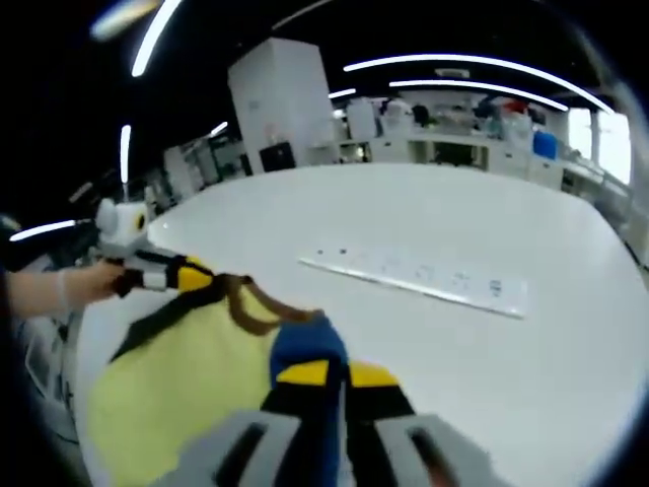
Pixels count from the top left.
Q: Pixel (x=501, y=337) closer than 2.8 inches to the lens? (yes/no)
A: no
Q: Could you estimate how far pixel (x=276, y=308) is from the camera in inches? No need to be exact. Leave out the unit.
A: 9
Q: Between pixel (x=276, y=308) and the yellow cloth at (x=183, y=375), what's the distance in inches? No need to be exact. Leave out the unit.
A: 5
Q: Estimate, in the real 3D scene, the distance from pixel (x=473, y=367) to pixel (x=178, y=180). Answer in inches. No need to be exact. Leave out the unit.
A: 234
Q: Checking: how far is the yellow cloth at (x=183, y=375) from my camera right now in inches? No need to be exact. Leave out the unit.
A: 6
